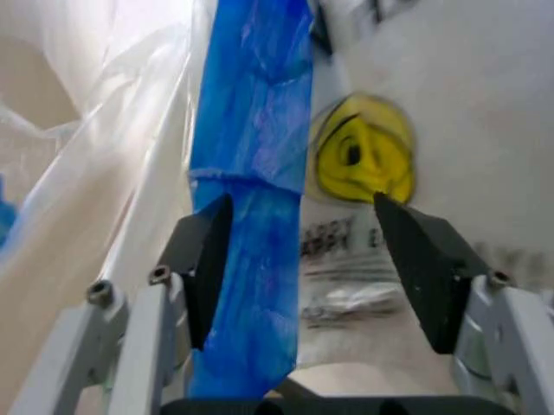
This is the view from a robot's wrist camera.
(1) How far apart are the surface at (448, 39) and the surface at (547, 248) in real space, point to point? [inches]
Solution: 3.2 inches
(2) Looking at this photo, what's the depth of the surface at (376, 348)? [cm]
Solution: 28.0 centimeters
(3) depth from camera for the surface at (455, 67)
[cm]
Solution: 12.8 centimeters
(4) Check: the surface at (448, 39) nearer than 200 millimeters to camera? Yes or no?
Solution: Yes
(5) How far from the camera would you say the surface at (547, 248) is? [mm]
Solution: 118 millimeters
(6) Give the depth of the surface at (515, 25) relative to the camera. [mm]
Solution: 102 millimeters
